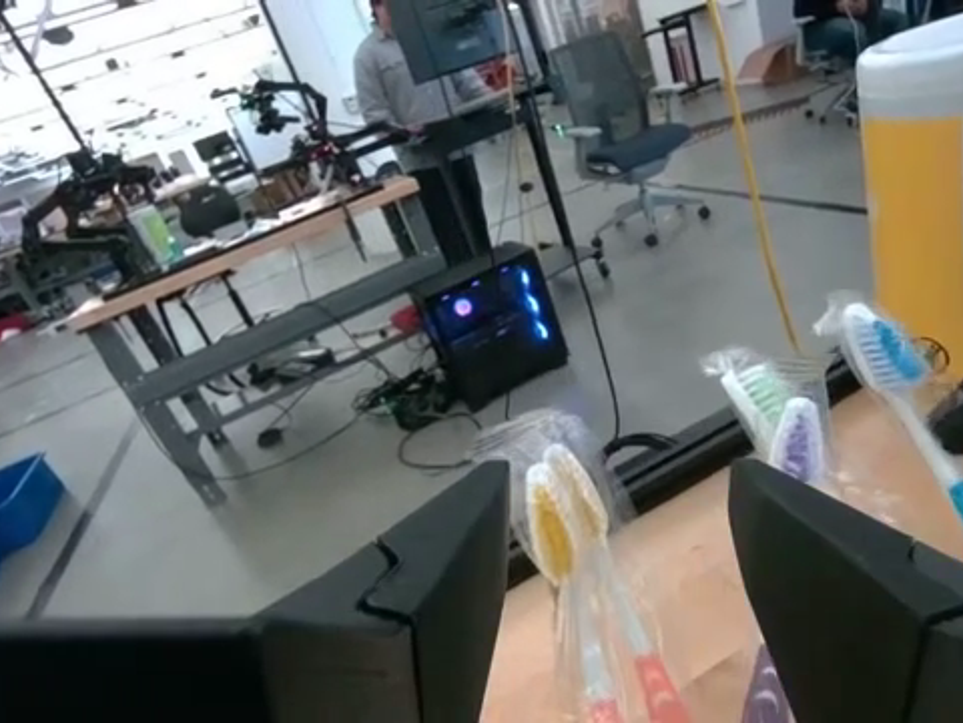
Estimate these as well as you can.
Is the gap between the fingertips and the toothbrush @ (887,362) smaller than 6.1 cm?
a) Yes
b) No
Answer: b
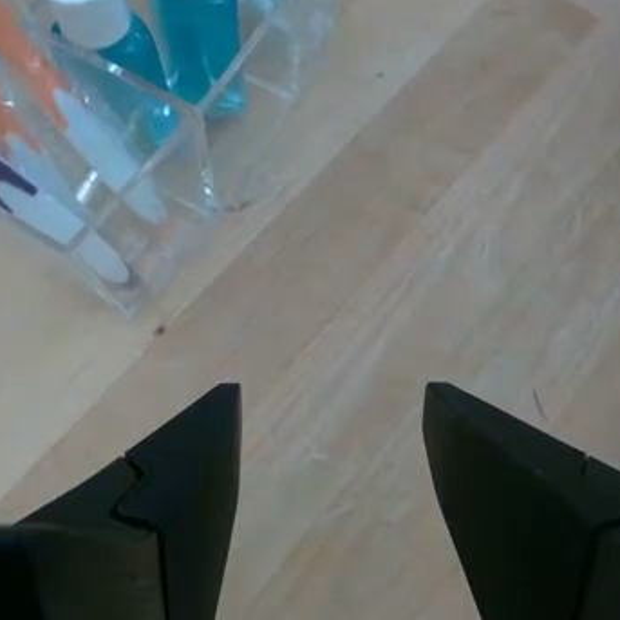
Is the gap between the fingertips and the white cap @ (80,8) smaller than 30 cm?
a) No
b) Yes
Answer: b
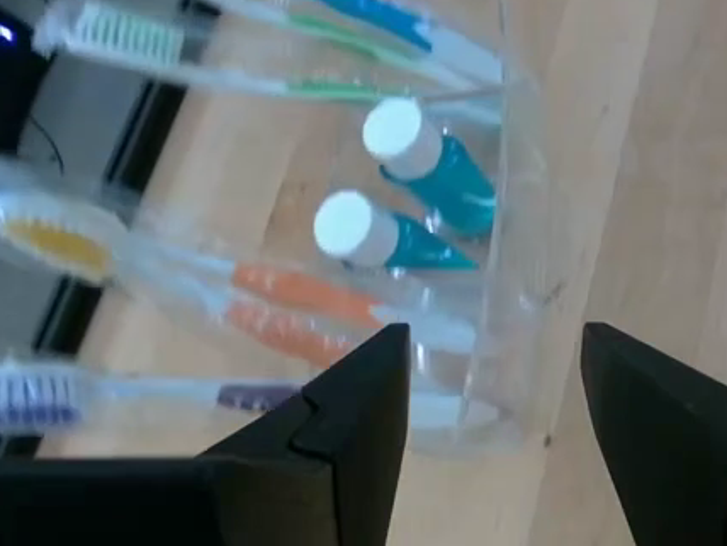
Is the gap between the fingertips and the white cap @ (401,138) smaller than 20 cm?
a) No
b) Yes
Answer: b
